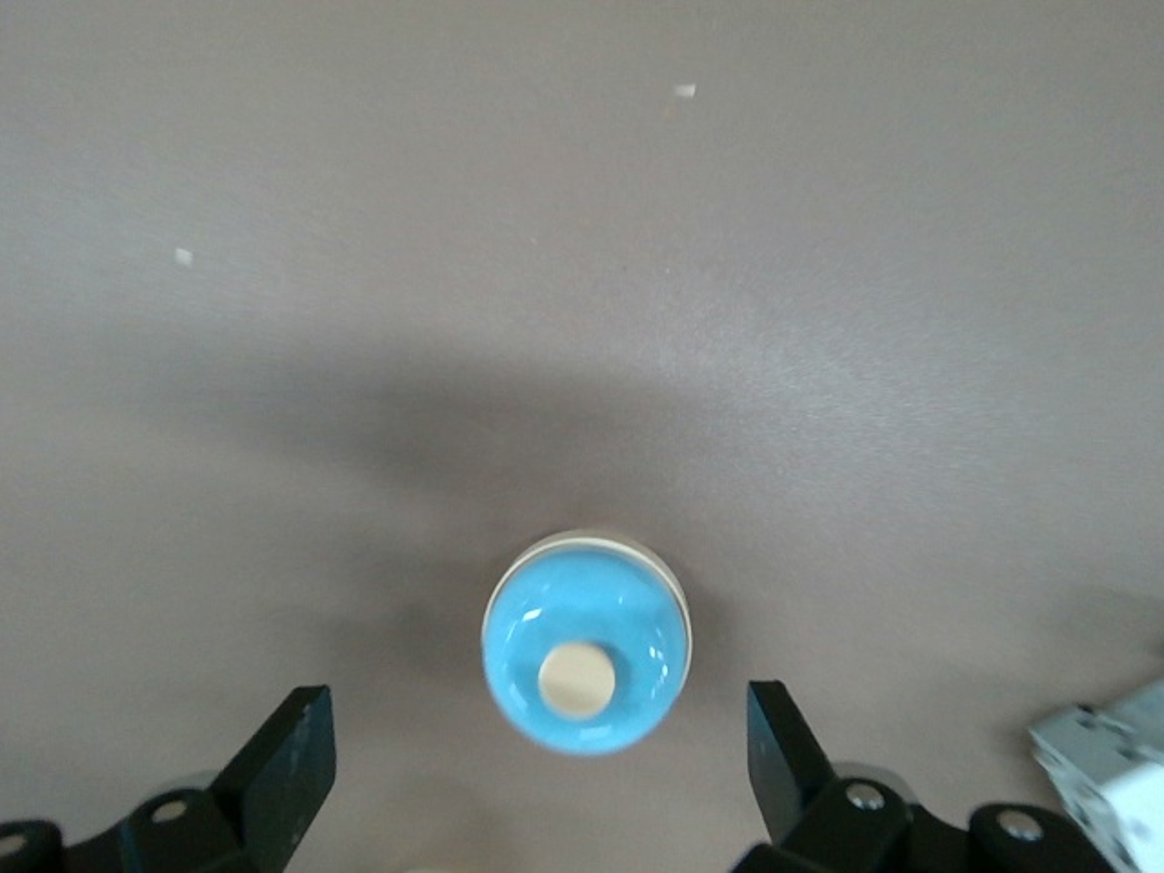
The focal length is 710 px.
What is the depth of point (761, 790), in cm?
13.6
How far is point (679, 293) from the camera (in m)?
0.212
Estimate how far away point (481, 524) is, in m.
0.221
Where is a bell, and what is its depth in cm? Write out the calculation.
Location: (584, 648)
Opposite edges: (586, 531), (586, 753)
Apparent size = 753 - 531 = 222 px
Actual size ≈ 6.2 cm
Distance from the camera = focal length × actual size / apparent size = 710 × 6.2 / 222 = 19.8 cm
